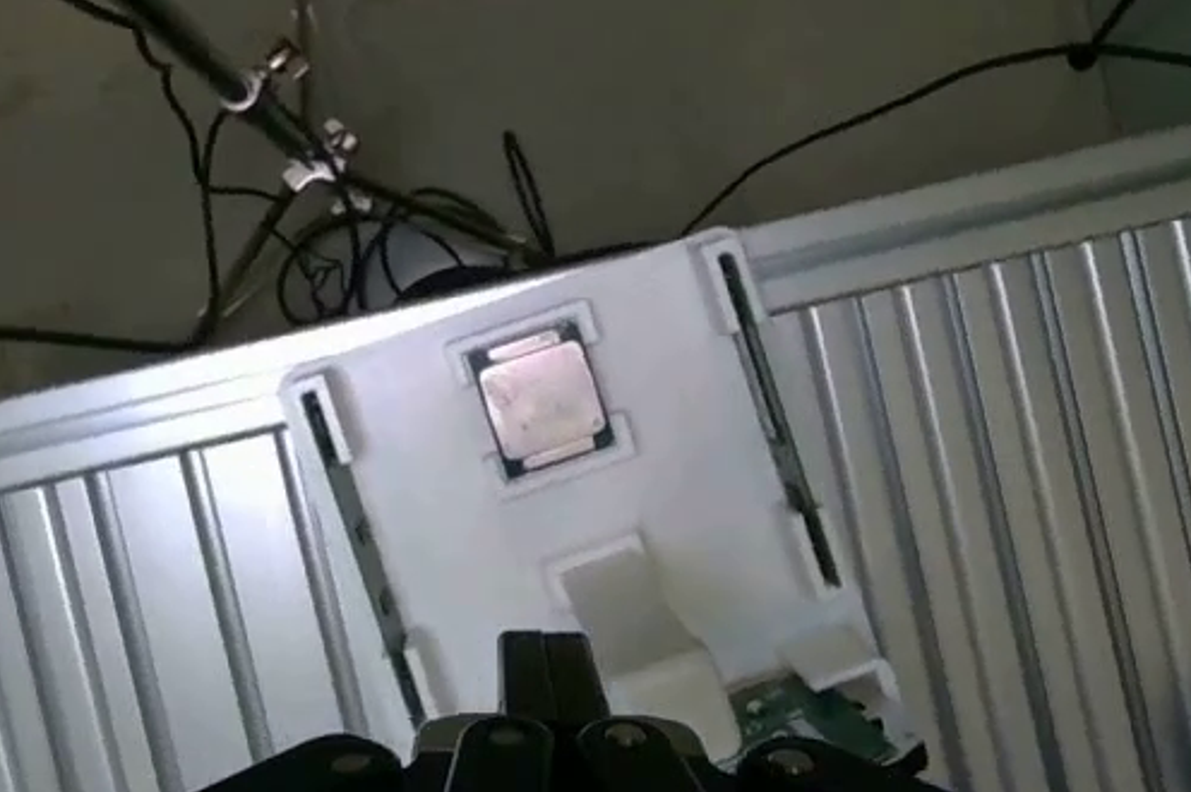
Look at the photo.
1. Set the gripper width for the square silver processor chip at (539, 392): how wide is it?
4.4cm
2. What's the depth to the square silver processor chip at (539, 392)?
36.6cm
